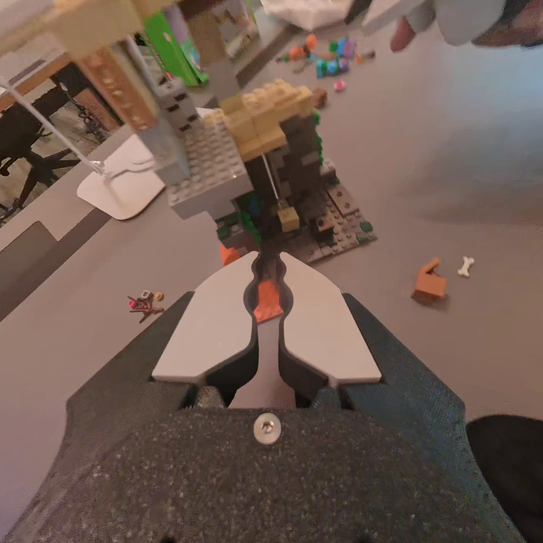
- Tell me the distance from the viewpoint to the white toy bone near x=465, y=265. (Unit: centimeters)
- Its depth is about 16.5 cm.
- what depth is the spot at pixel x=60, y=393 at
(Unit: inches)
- It's roughly 8.0 in from the lens.
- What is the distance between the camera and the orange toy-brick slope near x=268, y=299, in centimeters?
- The depth is 19.2 cm.
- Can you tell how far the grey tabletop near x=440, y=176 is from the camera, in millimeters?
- 207 mm from the camera.
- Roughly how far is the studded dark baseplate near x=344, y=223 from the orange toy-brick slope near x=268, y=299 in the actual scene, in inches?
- It comes to 3.9 in.
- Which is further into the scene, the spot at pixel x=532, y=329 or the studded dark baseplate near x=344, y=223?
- That would be the studded dark baseplate near x=344, y=223.
